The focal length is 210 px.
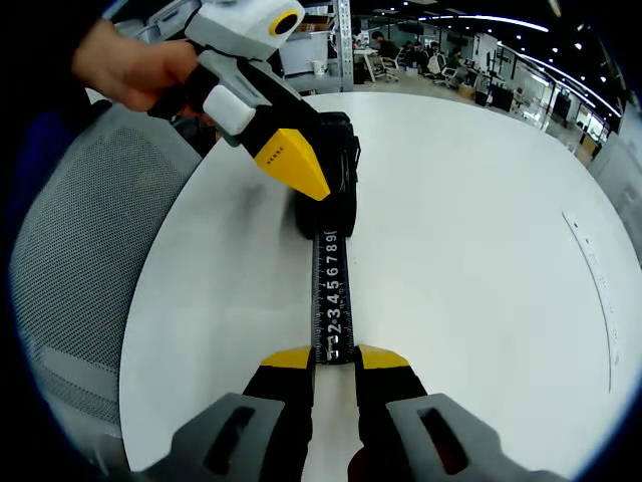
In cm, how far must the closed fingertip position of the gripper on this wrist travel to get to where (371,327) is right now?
2.7

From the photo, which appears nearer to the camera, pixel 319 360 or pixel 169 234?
pixel 319 360

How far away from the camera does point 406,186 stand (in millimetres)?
209

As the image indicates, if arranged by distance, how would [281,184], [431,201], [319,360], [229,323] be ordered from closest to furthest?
1. [319,360]
2. [229,323]
3. [431,201]
4. [281,184]

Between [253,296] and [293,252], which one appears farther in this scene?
[293,252]

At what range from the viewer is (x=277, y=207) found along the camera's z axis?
0.20 metres

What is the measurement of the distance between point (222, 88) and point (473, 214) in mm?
238

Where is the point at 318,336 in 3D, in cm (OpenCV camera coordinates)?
(-0.6, 5.1, 11.5)

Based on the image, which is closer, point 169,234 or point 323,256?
point 323,256

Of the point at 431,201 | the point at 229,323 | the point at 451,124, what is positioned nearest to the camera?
the point at 229,323

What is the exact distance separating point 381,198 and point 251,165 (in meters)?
0.18

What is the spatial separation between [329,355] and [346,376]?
0.02m

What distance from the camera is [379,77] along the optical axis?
3.45 meters

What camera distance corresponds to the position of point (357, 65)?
313.7 centimetres

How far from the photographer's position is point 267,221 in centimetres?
19.6

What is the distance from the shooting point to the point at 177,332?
0.14 m

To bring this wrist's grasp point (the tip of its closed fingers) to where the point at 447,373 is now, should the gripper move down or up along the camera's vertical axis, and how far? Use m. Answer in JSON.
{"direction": "down", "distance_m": 0.022}

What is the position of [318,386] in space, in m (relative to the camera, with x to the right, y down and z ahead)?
(-0.007, 0.087, 0.114)

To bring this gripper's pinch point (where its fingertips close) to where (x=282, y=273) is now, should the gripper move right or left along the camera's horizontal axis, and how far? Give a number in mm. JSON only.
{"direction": "left", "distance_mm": 40}

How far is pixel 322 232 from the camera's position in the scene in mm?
164

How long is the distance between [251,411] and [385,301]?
113 millimetres

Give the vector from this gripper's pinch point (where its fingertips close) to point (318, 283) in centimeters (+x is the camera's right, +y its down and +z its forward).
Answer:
(-1.1, -3.8, 1.4)

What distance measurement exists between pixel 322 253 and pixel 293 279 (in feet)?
0.10

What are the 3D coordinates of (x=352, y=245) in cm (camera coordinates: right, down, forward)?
(1.9, -0.1, 17.1)

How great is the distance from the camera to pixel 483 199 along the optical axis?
0.19 metres

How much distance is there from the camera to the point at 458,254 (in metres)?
0.16

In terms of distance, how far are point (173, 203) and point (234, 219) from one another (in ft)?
0.52
